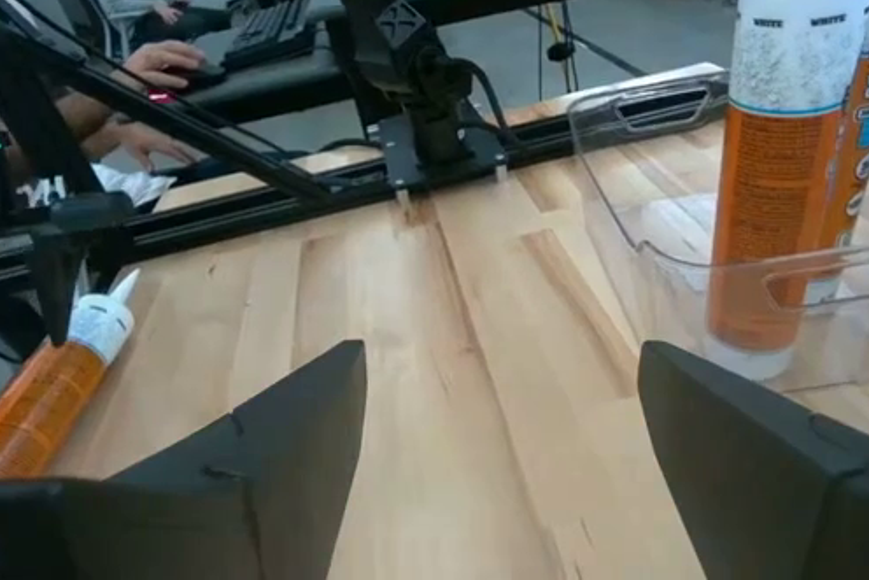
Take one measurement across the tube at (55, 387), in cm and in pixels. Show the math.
Real size ≈ 4.8 cm
Endpoints: (26, 364), (81, 409)
Size in pixels = √((81 − 26)² + (409 − 364)²) = 71 px
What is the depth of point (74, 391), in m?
0.399
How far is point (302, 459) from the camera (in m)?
0.071
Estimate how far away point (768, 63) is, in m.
0.235
